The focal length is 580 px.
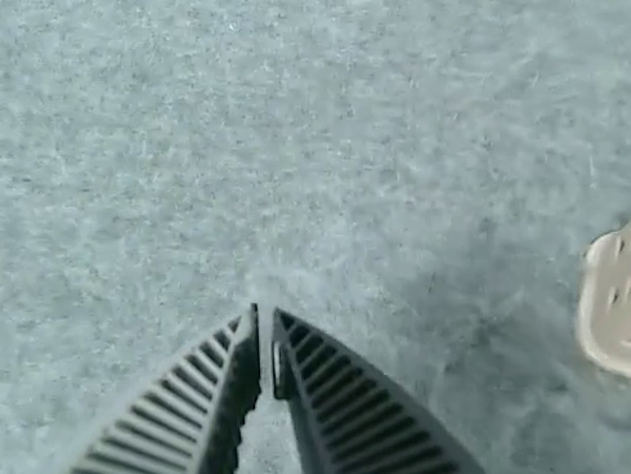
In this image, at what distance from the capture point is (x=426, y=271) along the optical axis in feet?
0.846

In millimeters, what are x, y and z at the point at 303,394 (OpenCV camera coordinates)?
(-2, 28, 104)

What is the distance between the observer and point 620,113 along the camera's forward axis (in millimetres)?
289

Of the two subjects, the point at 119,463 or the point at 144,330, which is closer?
the point at 119,463

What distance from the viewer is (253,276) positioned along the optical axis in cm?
26.1

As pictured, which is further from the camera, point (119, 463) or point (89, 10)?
point (89, 10)

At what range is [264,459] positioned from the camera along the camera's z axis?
23.2 cm

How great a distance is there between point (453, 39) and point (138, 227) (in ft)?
0.606

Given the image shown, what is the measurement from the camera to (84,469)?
0.084 metres

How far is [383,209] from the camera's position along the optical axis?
266mm

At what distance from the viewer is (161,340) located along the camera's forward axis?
25.8 cm

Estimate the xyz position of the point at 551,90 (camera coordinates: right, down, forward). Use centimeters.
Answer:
(11.7, -7.2, 29.2)

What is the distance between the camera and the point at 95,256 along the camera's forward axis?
0.272m

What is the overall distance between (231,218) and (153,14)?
122 millimetres

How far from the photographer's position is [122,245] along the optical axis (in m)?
0.274

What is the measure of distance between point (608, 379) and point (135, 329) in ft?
0.675

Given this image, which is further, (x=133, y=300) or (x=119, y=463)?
(x=133, y=300)

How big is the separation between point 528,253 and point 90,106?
22.0cm

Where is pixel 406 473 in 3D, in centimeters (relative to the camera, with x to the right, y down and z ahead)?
(1.3, 3.4, 8.4)

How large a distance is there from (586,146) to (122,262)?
22.5cm

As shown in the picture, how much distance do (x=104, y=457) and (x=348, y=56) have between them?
25.3cm
